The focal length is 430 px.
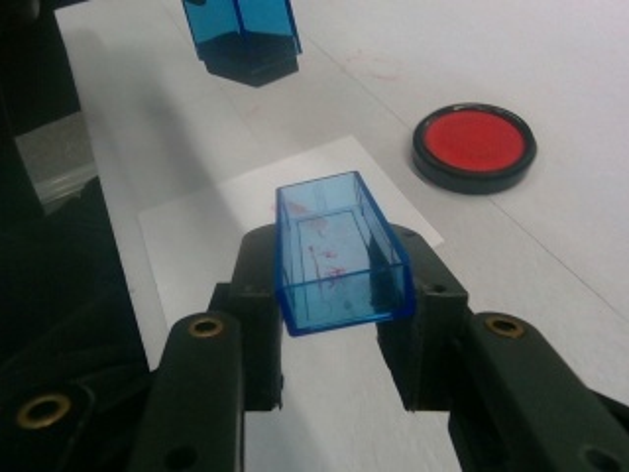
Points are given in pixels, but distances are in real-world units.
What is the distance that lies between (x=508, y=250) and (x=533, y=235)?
1.8cm

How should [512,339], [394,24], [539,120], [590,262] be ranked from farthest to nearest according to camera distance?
1. [394,24]
2. [539,120]
3. [590,262]
4. [512,339]

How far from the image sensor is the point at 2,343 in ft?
0.69

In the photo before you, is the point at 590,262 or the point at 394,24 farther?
the point at 394,24

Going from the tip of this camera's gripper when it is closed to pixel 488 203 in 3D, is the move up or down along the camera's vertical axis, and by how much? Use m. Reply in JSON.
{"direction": "up", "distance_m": 0.024}

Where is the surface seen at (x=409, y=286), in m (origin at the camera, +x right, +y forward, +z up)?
(0.017, 0.078, -0.009)

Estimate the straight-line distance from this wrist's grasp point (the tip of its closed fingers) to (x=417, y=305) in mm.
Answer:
41

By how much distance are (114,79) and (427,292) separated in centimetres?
36.3

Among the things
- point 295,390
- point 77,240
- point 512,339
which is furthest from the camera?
point 77,240

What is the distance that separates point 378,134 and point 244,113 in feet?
0.32

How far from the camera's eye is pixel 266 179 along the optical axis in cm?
26.5

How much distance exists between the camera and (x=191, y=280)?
0.731 ft

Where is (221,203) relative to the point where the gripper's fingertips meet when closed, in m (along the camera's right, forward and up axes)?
(-0.059, 0.143, 0.026)

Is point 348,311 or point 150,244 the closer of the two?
point 348,311

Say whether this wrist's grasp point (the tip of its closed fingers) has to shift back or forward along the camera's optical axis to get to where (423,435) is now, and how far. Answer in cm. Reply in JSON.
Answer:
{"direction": "forward", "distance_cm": 5.8}

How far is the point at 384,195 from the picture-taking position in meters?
0.25

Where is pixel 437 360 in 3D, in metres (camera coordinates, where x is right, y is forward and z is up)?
(0.022, 0.078, -0.022)

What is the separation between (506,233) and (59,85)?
1270 millimetres

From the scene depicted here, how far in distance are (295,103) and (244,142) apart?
53 millimetres

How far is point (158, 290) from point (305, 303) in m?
0.17

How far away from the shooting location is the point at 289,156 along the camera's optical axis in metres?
0.28

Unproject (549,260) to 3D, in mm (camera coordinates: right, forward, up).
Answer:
(115, 216, -12)

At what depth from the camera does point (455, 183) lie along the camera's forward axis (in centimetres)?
24.3

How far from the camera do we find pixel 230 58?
152mm

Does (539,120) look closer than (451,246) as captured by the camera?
No

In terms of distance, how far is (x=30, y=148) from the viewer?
122.8 centimetres

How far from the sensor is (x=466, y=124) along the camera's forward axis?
10.44 inches
